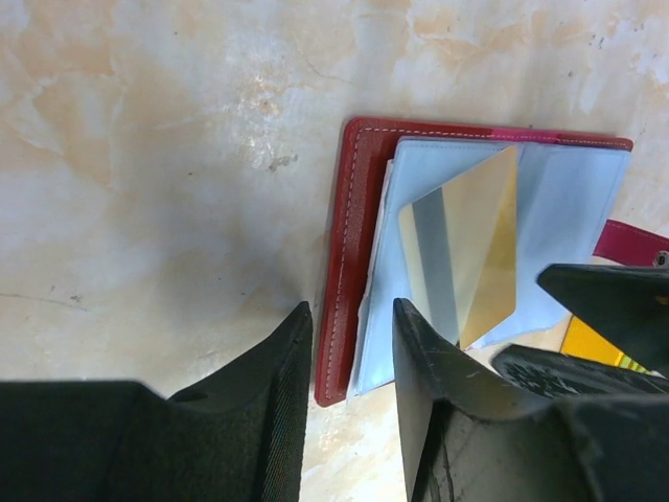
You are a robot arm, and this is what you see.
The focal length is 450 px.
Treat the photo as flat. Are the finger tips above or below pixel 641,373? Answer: Above.
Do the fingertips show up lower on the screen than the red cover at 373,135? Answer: Yes.
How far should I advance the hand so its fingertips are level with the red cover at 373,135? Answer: 3.1cm.
